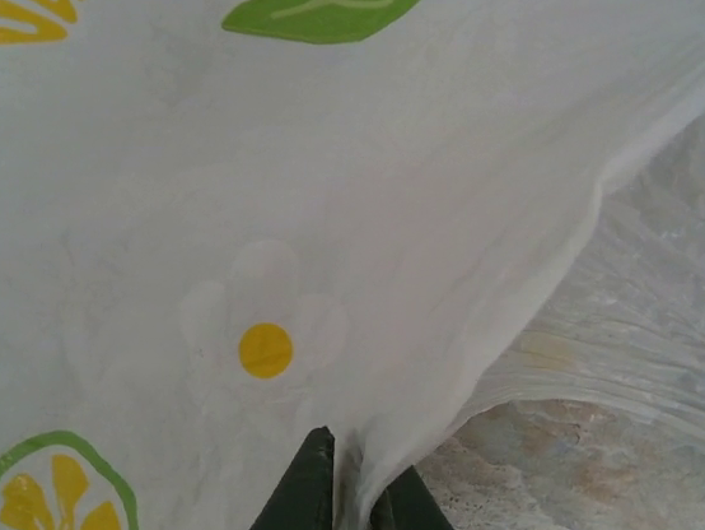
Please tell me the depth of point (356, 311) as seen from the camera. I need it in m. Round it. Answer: 0.14
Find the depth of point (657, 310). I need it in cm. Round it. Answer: 11
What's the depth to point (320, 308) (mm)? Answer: 143
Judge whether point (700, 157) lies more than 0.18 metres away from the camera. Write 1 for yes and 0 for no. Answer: 0
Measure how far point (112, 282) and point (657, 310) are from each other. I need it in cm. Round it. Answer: 15
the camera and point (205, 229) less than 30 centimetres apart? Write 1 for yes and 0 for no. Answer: 1
